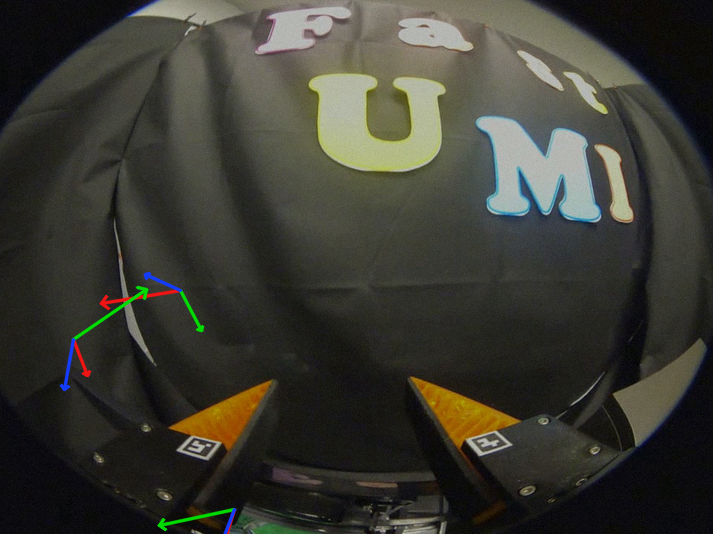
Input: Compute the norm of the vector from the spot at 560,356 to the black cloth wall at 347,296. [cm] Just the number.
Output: 67.0
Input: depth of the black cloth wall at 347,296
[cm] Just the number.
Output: 54.1
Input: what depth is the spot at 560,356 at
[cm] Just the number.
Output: 55.4
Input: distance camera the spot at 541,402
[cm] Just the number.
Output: 58.9
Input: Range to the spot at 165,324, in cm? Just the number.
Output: 46.3
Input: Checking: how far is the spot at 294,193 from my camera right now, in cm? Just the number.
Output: 49.9
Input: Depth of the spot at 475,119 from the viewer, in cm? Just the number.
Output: 49.1
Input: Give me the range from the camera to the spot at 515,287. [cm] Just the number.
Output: 54.3
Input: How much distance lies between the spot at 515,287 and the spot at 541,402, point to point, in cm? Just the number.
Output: 52.0
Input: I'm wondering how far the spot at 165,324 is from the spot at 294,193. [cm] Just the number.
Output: 44.4
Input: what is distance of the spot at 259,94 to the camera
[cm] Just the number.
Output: 44.5
